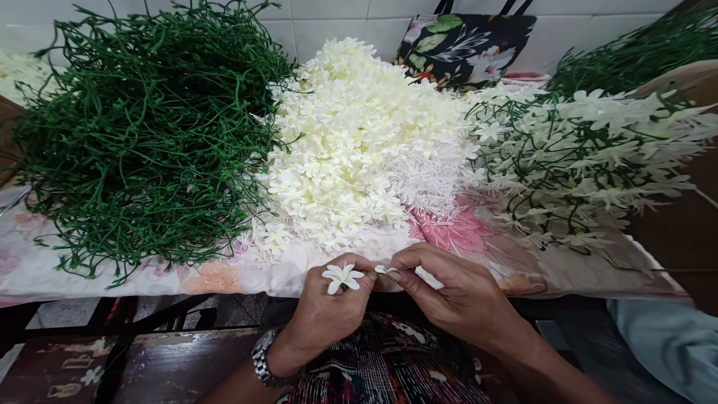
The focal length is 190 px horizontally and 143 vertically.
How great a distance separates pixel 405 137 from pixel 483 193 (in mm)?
166

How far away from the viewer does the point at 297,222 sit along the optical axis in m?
0.228

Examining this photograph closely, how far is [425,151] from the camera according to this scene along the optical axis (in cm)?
25.6

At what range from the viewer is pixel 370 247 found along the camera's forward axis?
0.248m

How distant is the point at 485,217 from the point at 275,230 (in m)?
0.288

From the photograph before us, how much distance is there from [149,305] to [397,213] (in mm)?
1381

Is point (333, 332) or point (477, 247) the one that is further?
point (477, 247)

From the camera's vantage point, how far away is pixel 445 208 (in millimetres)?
287

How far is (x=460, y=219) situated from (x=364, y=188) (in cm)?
14.6

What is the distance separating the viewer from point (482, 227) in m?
0.291

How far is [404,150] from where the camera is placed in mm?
249

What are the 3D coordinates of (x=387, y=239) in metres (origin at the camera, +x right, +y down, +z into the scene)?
(0.035, 0.064, 0.261)

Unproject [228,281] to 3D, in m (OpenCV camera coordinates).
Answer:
(-0.151, 0.124, 0.199)

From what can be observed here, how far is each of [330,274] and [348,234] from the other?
8.5cm

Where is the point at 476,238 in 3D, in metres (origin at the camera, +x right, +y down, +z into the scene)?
(0.149, 0.062, 0.281)

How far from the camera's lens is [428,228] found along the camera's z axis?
0.272 m

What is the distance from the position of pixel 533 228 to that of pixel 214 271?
1.372 feet

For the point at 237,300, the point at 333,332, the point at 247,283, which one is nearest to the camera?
the point at 333,332

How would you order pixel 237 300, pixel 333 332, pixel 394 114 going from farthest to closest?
pixel 237 300
pixel 394 114
pixel 333 332

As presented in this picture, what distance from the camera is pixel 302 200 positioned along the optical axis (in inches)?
8.86

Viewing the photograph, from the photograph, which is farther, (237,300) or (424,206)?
(237,300)

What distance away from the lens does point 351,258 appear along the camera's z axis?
0.180m

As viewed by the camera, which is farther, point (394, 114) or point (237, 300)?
point (237, 300)
